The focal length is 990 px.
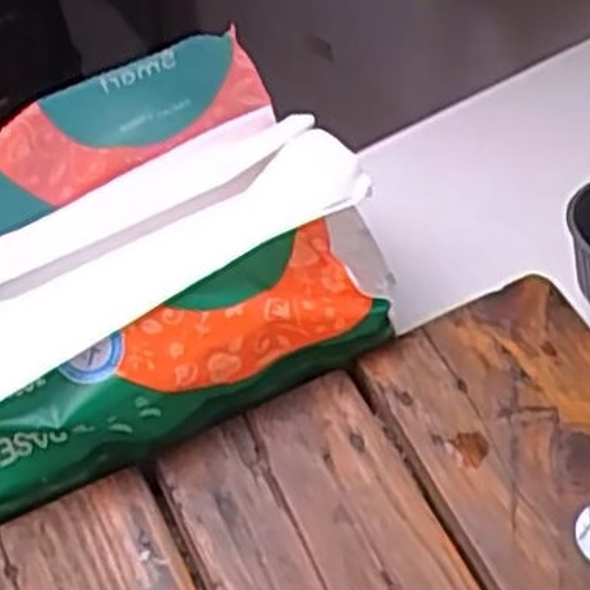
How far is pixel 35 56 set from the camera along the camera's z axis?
1256mm

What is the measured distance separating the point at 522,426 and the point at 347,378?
7.6 cm

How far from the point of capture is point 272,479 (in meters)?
0.40

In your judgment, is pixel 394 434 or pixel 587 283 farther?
pixel 587 283

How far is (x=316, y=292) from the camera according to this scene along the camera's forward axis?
0.41 meters

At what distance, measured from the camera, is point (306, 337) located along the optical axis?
40.7 cm

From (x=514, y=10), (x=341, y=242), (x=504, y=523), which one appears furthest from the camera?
(x=514, y=10)

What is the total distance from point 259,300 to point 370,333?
0.184ft

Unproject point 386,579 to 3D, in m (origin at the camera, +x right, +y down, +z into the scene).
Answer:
(0.034, 0.107, 0.374)

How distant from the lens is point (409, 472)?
40.3 centimetres

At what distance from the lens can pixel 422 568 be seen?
1.229 ft

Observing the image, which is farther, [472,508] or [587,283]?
[587,283]

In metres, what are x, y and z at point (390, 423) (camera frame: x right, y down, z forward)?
(0.040, 0.054, 0.415)

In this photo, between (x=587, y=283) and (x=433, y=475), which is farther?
(x=587, y=283)

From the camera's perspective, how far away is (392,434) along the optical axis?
1.356 feet

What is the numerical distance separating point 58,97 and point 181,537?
0.19 metres

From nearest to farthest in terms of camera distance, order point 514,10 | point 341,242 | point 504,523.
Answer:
point 504,523
point 341,242
point 514,10

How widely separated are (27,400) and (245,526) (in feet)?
0.32

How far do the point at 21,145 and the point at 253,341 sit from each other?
130 mm

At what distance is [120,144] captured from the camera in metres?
0.44

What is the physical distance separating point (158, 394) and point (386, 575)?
0.11 meters

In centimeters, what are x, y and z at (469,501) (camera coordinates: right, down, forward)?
(6.9, 8.1, 39.1)

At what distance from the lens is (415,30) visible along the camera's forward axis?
1.03m
